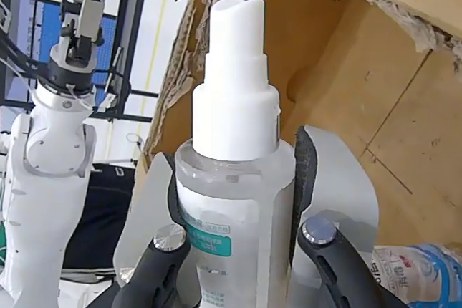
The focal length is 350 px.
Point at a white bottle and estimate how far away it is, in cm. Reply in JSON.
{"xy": [236, 170], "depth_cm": 9.9}
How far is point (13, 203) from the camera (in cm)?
47.6
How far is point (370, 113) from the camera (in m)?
0.328
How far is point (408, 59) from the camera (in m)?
0.296
